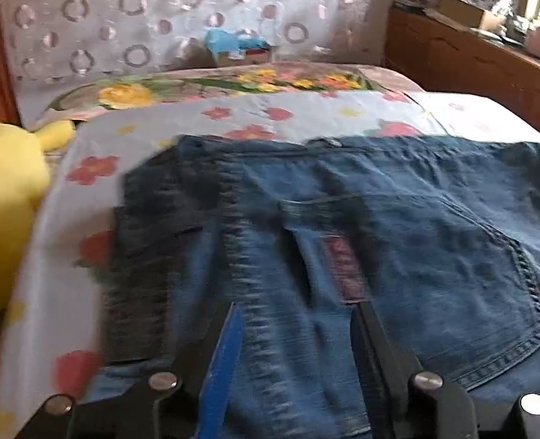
**Depth to the point at 358,282, please. A rough figure will do. Tell me briefly.**
Roughly 0.2 m.

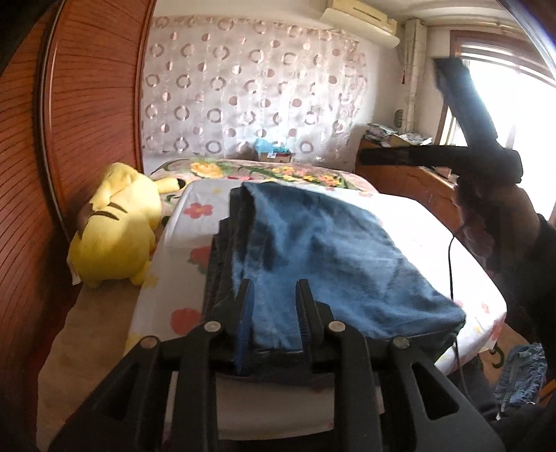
**Depth to the point at 187,251, please. A rough figure will do. Tell me briefly.**
Roughly 0.3 m.

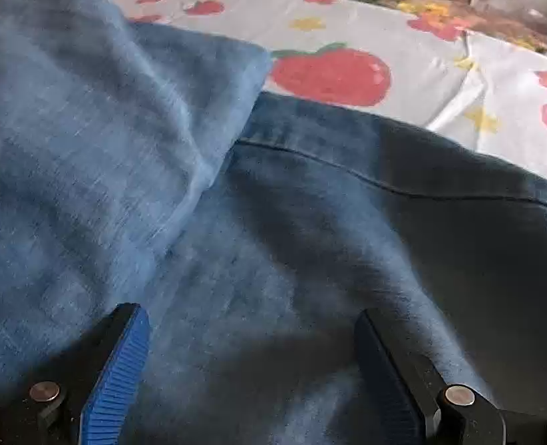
**Depth to the point at 332,12, please. A rough figure will do. Tell me briefly.**
Roughly 0.3 m.

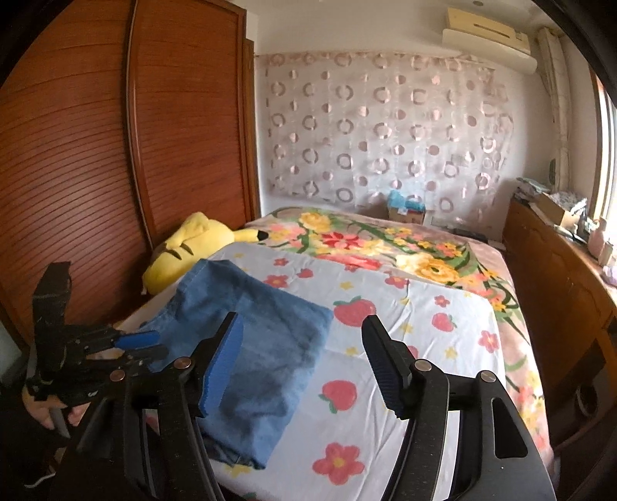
**Depth to the point at 223,204, please. A rough figure will do. Tell me briefly.**
Roughly 1.2 m.

